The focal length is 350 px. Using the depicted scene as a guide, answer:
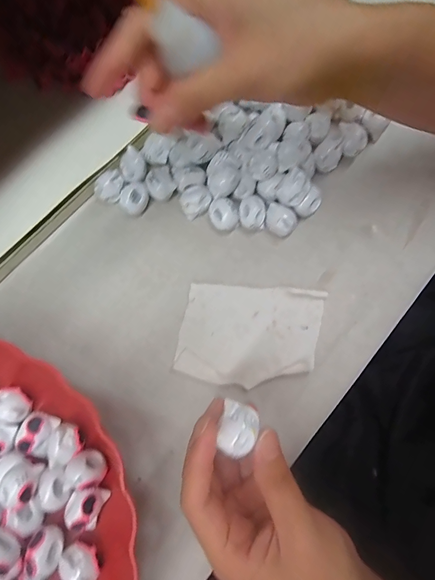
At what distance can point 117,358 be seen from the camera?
0.259 meters

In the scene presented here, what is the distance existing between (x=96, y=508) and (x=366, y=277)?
24.7 centimetres

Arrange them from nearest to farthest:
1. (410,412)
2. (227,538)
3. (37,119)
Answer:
(227,538) < (37,119) < (410,412)

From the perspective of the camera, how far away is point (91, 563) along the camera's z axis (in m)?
0.213

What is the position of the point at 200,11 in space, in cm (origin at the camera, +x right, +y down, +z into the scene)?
(-0.8, -12.4, 15.5)

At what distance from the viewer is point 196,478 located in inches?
6.56

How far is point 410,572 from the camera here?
10.29 inches

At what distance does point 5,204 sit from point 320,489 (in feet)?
1.182

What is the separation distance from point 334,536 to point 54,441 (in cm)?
17.5

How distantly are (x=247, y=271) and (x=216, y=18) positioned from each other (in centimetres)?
16.0

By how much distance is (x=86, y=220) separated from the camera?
28.0 centimetres

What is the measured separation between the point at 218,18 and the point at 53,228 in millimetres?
195

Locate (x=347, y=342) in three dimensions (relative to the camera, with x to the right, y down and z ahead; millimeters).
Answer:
(96, 39, 256)

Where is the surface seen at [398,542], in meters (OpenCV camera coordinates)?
(0.144, 0.202, 0.277)

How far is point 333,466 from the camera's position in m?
0.317

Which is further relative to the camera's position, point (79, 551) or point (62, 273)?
point (62, 273)

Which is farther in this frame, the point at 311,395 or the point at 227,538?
the point at 311,395

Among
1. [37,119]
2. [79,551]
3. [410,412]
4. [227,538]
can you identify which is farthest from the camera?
[410,412]

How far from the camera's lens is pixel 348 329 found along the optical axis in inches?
10.20

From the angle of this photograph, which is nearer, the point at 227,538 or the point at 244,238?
the point at 227,538

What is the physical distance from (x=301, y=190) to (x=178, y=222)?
98 millimetres

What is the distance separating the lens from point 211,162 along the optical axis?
0.886 ft

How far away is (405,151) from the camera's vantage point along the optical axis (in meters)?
0.289
